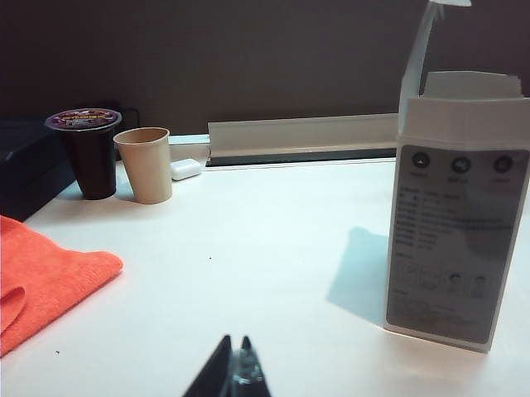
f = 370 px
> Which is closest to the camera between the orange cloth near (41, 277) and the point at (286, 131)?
orange cloth near (41, 277)
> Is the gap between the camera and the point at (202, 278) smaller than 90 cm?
yep
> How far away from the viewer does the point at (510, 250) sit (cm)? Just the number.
24.7
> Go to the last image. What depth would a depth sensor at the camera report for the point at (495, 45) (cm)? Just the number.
70.8
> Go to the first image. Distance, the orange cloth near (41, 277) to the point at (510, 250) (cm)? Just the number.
40.8
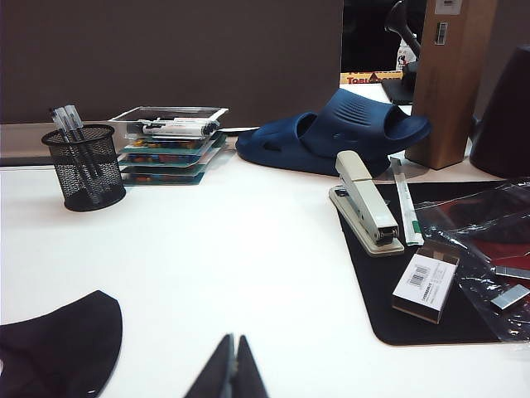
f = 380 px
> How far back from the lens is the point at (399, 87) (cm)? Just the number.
108.2
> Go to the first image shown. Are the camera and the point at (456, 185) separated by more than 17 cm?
yep
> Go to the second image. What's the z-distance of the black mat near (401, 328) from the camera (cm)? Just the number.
30.5
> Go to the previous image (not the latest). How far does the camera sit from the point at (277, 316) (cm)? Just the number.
33.3
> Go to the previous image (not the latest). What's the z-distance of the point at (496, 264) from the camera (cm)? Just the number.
25.3
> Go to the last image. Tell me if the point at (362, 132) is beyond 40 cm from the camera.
yep
